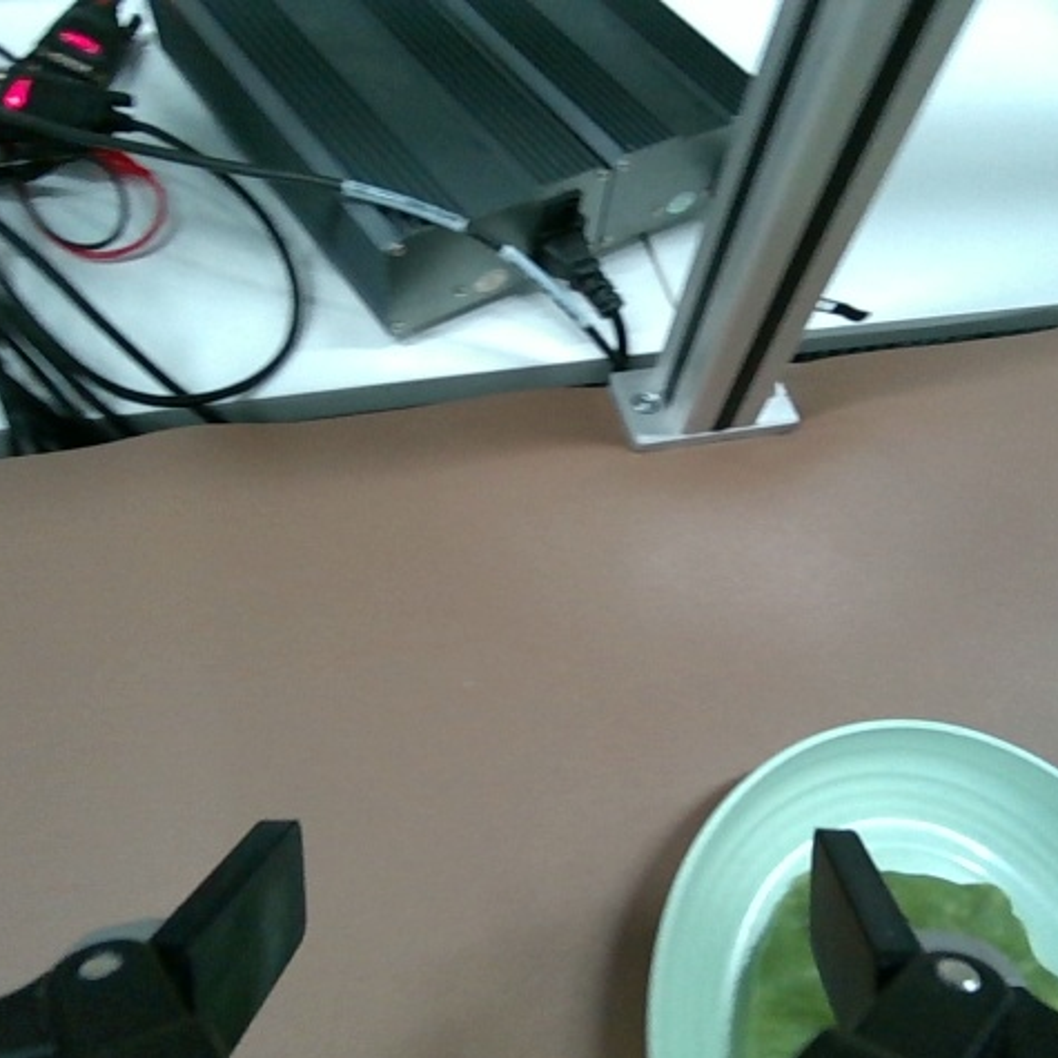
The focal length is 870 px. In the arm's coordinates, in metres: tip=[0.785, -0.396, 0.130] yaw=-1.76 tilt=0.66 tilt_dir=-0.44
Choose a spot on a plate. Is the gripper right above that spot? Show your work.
Plate: pixel (945, 800)
Going straight down, the gripper lands at: (509, 951)
Offset right in the image ≈ 0.155 m
Offset up in the image ≈ 0.050 m
Image right, in the arm's axes = (cos(yaw), sin(yaw)) = (cos(-1.76), sin(-1.76)) = (-0.188, -0.982)
Image up, in the arm's axes = (-sin(yaw), cos(yaw)) = (0.982, -0.188)
Move = offset right × image right + offset up × image up = 0.155 × (-0.188, -0.982) + 0.050 × (0.982, -0.188) = (0.020, -0.162) m
New position = tip + move = (0.785, -0.396) + (0.020, -0.162) = (0.805, -0.558) m
Length of the move = √(0.020² + (-0.162)²) = 0.163 m
Lined up (within 0.02 m)? 0.163 ≥ 0.02, so no
